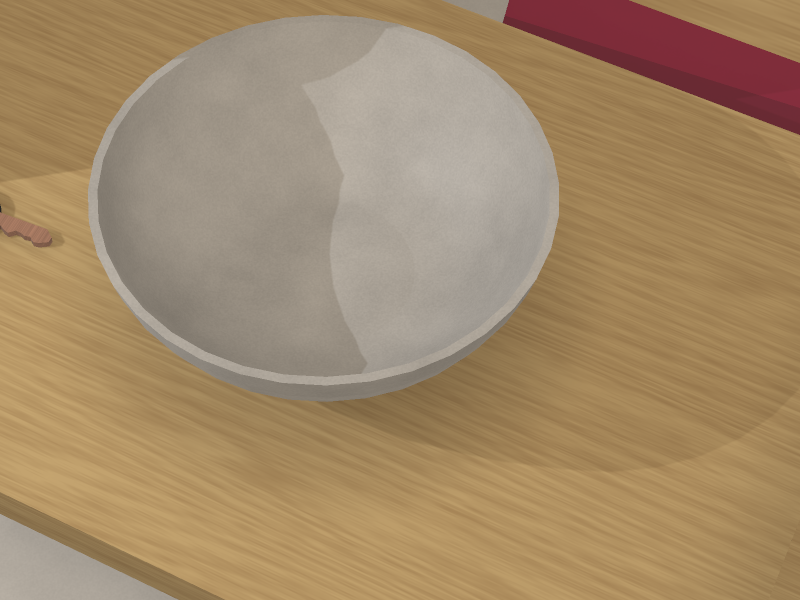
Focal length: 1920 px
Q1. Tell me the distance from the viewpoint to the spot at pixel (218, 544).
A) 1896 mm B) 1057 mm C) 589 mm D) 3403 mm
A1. C)

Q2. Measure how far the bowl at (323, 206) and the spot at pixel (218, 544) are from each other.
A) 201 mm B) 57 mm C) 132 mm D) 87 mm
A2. C)

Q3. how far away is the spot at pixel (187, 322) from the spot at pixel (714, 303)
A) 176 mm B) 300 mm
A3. A)

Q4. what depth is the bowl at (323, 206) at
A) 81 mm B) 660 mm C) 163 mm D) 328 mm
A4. B)

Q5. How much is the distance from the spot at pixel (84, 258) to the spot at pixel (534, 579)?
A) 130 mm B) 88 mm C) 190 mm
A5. C)

